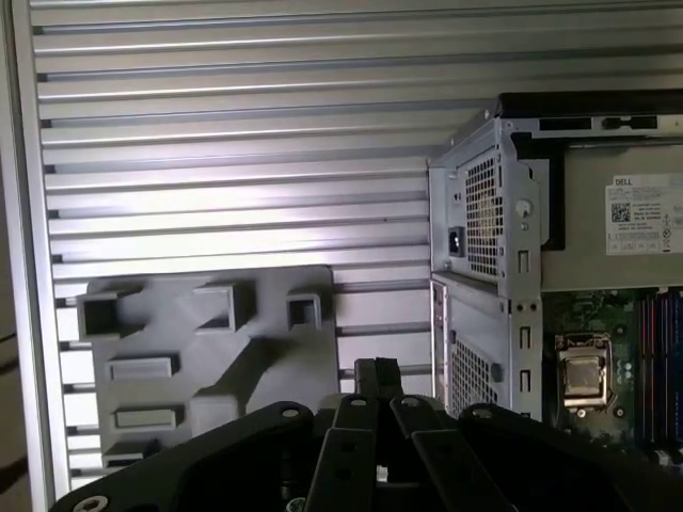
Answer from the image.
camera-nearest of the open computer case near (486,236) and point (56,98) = The open computer case near (486,236)
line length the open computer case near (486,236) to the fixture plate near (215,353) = 24.9 centimetres
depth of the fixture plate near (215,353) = 37.3 centimetres
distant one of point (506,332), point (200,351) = Point (200,351)
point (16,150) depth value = 37.1 centimetres
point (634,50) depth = 36.5 centimetres
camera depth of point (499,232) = 21.5 centimetres
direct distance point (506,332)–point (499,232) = 5.1 centimetres
